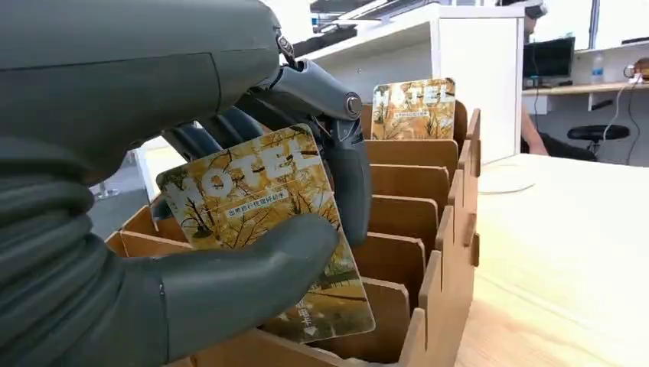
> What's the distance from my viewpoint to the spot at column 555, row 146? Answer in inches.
approximately 65.1 inches
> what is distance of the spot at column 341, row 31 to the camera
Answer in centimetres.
approximately 83.6 centimetres
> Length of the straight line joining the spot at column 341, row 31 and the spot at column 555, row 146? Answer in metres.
approximately 1.397 metres
